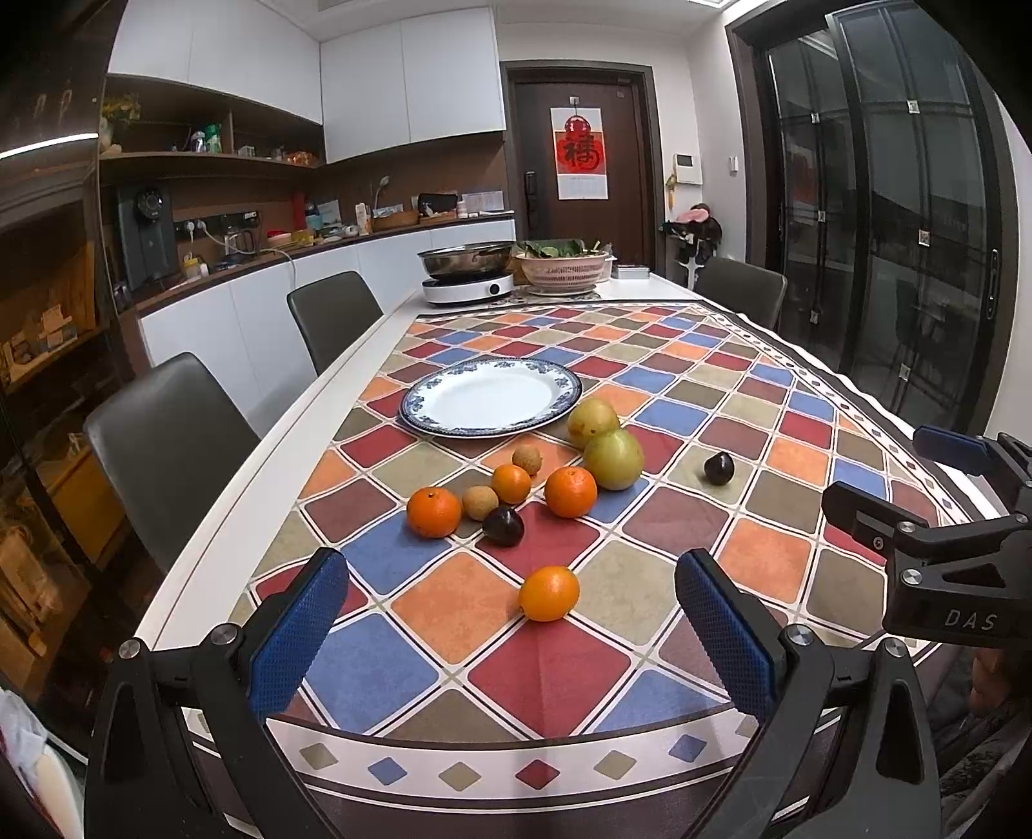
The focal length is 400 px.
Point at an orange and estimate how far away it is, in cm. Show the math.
Position in the image: (571, 490)
Edge pixels: (544, 492), (597, 492)
Span in the image = 597 - 544 = 53 px
Physical span: about 4.0 cm
Depth = focal length * physical span / span in the image = 400 * 4.0 / 53 = 30.2 cm
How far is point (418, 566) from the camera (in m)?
0.268
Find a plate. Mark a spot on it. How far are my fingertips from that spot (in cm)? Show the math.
Where the fingertips would meet: at (510, 542), depth: about 13.1 cm
Plate: at (482, 397), depth: about 48.8 cm
Forward = object depth - fingertip depth = 48.8 - 13.1 = 35.7 cm
Right of the fingertips: about -3.6 cm
Down from the fingertips: about -8.6 cm
Distance = sqrt(forward^2 + right^2 + down^2) = sqrt(35.7^2 + (-3.6)^2 + (-8.6)^2) = 36.9 cm
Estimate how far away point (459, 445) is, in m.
0.405
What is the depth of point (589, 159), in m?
2.076
